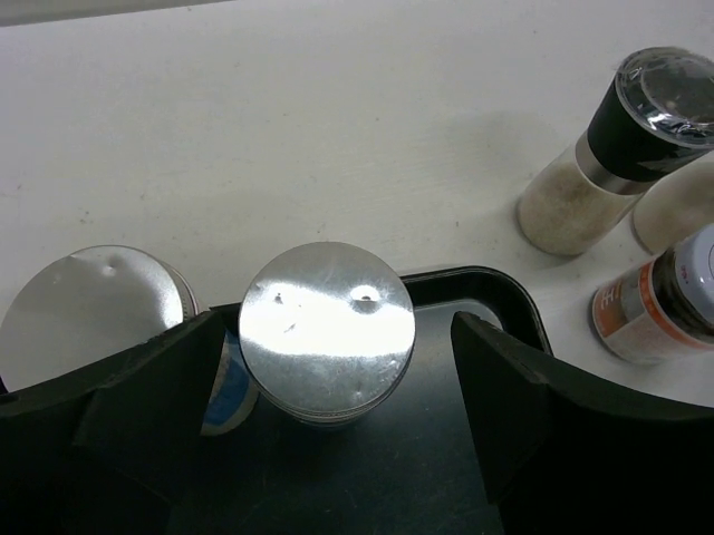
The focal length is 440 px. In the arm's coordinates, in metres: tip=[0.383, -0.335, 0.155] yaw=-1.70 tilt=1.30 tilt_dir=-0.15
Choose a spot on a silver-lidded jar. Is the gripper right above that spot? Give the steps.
Silver-lidded jar: at (328, 328)
Going straight down, the gripper lands at: (334, 321)
Error right in the image ~ -0.002 m
Error up in the image ~ -0.005 m
Image right, in the arm's axes = (cos(yaw), sin(yaw)) = (cos(-1.70), sin(-1.70)) = (-0.129, -0.992)
Image up, in the arm's axes = (-sin(yaw), cos(yaw)) = (0.992, -0.129)
Move = error right * image right + error up * image up = -0.002 * (-0.129, -0.992) + (-0.005) * (0.992, -0.129) = (-0.005, 0.003) m
Goal = tip + move = (0.383, -0.335) + (-0.005, 0.003) = (0.378, -0.332) m
Distance to move = sqrt((-0.005)**2 + 0.003**2) = 0.006 m
Lined up (within 0.02 m)? 0.006 < 0.02, so yes
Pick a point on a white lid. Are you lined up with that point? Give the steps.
White lid: at (695, 251)
Going straight down, the gripper lands at: (334, 321)
Error right in the image ~ 0.185 m
Error up in the image ~ 0.053 m
Image right, in the arm's axes = (cos(yaw), sin(yaw)) = (cos(-1.70), sin(-1.70)) = (-0.129, -0.992)
Image up, in the arm's axes = (-sin(yaw), cos(yaw)) = (0.992, -0.129)
Move = error right * image right + error up * image up = 0.185 * (-0.129, -0.992) + 0.053 * (0.992, -0.129) = (0.029, -0.190) m
Goal = tip + move = (0.383, -0.335) + (0.029, -0.190) = (0.412, -0.525) m
Distance to move = sqrt(0.029**2 + (-0.190)**2) = 0.192 m
Lined up (within 0.02 m)? 0.192 >= 0.02, so no
